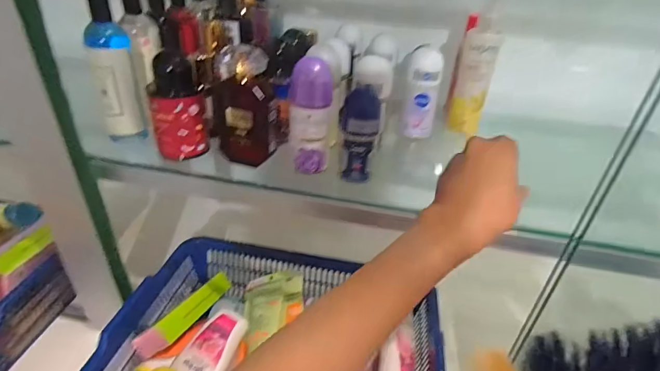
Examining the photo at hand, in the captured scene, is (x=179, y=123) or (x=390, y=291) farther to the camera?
(x=179, y=123)

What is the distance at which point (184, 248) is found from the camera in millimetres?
501

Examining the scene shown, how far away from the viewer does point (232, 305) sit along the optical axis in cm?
49.7

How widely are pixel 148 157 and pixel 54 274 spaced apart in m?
0.199

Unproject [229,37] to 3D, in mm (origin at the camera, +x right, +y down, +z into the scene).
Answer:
(-115, -170, 433)

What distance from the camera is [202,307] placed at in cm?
46.3

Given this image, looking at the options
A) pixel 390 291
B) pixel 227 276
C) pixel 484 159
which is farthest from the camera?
pixel 227 276

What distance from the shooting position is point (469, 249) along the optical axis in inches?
10.06

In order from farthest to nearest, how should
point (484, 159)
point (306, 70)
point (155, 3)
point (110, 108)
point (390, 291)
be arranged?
point (155, 3) → point (110, 108) → point (306, 70) → point (484, 159) → point (390, 291)

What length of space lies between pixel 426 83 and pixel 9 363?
57.8cm

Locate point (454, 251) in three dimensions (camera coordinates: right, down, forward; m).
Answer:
(0.084, 0.044, 0.255)

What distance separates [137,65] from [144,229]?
35.7 centimetres

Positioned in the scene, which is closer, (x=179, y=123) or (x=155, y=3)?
(x=179, y=123)

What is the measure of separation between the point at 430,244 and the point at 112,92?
33.1cm

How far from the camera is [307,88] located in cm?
33.9

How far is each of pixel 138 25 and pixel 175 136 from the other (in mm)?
134

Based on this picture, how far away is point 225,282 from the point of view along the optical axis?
52.5 cm

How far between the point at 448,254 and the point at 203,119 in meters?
0.268

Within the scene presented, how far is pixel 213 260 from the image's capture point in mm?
528

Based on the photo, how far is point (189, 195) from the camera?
0.701 meters

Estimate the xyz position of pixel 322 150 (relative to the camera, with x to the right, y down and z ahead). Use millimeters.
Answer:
(-7, -33, 363)

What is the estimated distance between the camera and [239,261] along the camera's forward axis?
0.555 meters

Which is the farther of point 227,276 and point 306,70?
point 227,276
